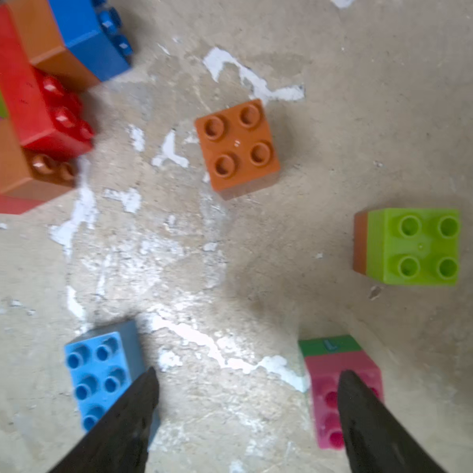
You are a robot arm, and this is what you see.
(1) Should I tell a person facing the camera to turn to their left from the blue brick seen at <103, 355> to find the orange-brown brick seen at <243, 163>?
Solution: yes
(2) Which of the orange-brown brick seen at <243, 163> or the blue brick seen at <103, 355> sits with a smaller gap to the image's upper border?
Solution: the orange-brown brick
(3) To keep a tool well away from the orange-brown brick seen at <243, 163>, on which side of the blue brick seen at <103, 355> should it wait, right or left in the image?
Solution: left
